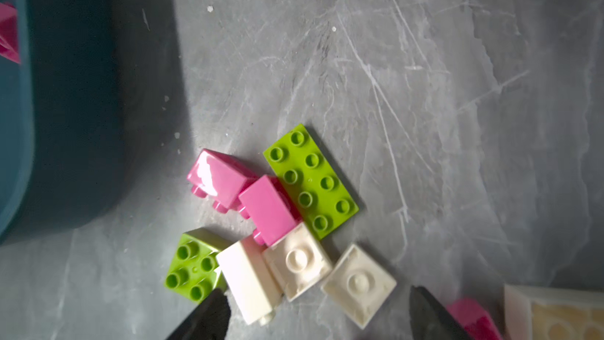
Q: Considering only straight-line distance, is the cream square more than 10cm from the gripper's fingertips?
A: no
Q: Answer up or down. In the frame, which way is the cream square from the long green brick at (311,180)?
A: down
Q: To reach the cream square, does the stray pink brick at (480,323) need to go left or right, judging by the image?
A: left
